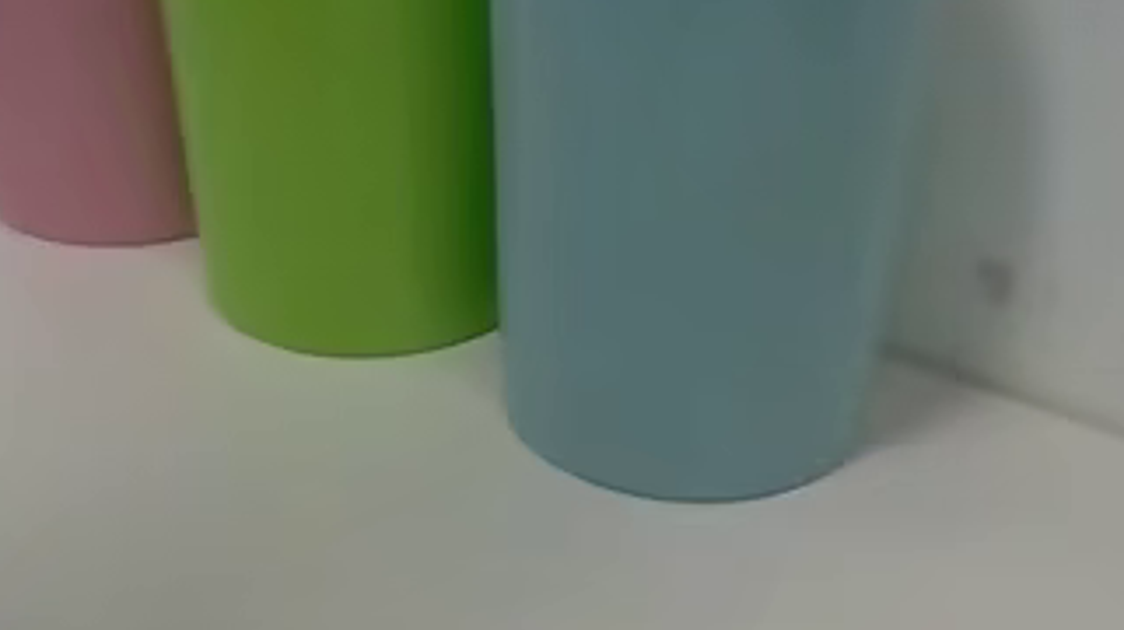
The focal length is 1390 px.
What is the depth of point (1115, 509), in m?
0.523
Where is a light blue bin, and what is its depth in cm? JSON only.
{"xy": [709, 75], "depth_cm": 42.2}
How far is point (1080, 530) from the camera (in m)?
0.511
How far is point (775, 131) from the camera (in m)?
0.434
